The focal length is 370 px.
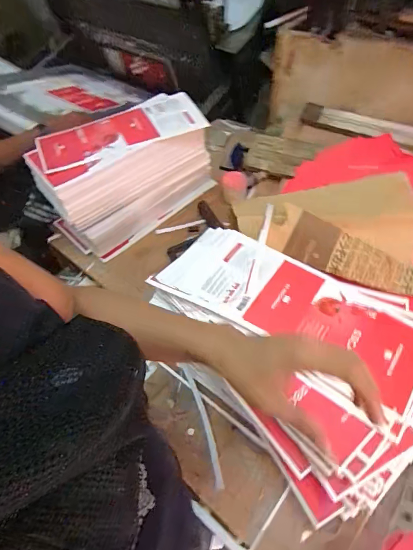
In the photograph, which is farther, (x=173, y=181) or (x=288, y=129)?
(x=288, y=129)

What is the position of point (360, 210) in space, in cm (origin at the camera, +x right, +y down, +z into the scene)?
(37.6, -15.8, 90.7)

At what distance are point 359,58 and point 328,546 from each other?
1.14 metres

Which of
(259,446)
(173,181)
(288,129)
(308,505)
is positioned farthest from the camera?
(288,129)

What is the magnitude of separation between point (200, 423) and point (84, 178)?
1.904 ft

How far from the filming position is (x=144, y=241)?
0.99 meters

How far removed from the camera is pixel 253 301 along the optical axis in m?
0.64

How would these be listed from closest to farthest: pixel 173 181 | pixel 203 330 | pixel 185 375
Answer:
1. pixel 203 330
2. pixel 185 375
3. pixel 173 181

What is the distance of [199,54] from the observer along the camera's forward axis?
1.40 metres

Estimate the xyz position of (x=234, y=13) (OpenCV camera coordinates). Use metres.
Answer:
(0.094, -0.888, 1.259)

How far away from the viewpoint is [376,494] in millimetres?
546

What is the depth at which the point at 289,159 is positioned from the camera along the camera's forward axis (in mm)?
1034

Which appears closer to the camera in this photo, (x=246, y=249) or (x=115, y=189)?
(x=246, y=249)

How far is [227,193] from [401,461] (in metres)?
0.78

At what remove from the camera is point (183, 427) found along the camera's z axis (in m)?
0.73

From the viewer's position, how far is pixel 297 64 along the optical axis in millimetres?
1082

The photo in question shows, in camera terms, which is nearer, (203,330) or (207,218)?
(203,330)

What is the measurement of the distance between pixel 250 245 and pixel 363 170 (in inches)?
18.54

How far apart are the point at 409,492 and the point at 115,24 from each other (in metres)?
2.11

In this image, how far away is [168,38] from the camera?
4.717 feet

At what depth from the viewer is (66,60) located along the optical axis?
1893 millimetres

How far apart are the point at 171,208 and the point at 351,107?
0.62m

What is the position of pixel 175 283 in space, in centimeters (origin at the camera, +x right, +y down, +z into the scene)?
(-5.6, 1.6, 68.6)
